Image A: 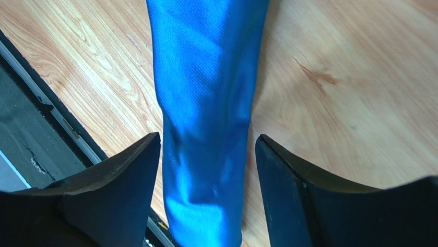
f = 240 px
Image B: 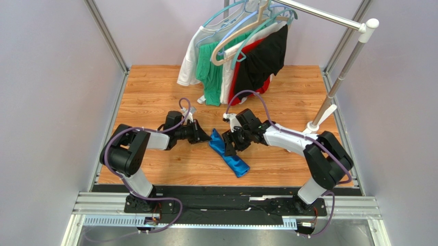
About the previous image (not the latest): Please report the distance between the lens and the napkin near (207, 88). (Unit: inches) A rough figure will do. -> 5 inches
